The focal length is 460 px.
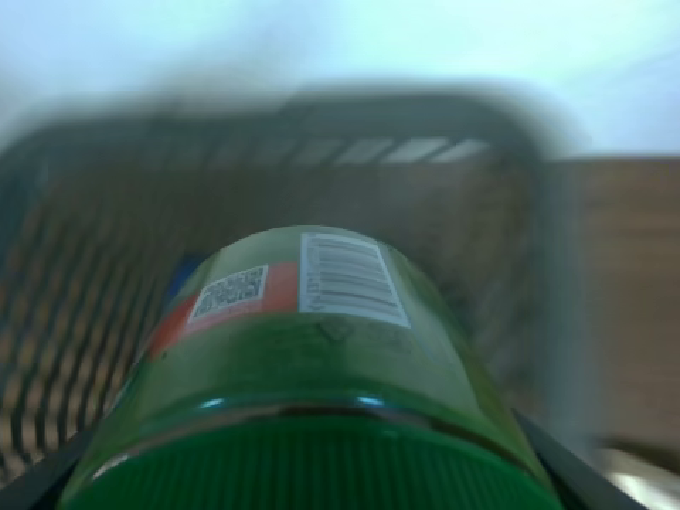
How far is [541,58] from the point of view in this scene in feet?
1.469

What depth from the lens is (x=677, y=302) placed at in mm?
467

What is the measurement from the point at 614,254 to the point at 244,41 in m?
0.454

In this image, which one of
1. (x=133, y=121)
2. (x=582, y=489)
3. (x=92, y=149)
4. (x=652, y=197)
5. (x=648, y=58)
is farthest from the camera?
(x=652, y=197)

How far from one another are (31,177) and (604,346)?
0.557 meters

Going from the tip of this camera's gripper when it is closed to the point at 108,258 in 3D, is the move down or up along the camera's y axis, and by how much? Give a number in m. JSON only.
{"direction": "up", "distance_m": 0.031}

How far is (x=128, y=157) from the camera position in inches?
15.94

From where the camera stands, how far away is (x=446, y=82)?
1.628ft

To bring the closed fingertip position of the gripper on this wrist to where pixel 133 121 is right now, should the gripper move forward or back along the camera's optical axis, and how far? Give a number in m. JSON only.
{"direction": "forward", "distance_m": 0.270}

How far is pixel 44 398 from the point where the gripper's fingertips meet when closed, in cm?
38.9

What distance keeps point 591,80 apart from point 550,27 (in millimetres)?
81

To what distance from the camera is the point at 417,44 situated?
18.00 inches

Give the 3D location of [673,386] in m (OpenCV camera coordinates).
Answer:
(0.309, 0.122, 0.439)

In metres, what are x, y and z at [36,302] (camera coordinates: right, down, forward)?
(-0.265, 0.041, 0.385)

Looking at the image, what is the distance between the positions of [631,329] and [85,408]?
1.714 feet

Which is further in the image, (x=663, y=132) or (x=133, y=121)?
(x=663, y=132)

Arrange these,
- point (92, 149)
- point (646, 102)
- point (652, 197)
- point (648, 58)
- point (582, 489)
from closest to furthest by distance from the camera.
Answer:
point (582, 489) < point (92, 149) < point (648, 58) < point (646, 102) < point (652, 197)

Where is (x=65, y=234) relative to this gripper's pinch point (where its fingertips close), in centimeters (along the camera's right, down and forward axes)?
(-24.4, -5.3, 30.8)

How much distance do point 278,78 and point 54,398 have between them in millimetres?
402

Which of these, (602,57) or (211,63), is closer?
(602,57)

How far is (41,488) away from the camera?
0.193 ft

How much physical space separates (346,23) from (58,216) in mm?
326

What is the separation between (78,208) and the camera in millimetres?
408

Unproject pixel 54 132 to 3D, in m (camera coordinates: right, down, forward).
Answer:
(-0.244, -0.105, 0.378)

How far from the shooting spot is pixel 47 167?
391mm

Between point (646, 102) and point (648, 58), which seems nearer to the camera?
point (648, 58)

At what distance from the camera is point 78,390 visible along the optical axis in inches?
15.69
